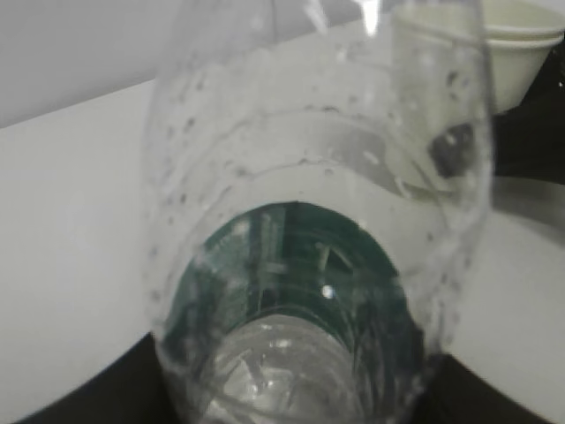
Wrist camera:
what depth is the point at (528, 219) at 23.2 cm.
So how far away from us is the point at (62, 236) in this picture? 23.7 cm.
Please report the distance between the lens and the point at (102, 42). 36.9 cm.
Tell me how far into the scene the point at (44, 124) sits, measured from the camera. 34.2 cm.
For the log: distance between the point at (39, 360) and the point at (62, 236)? 7.8 cm.
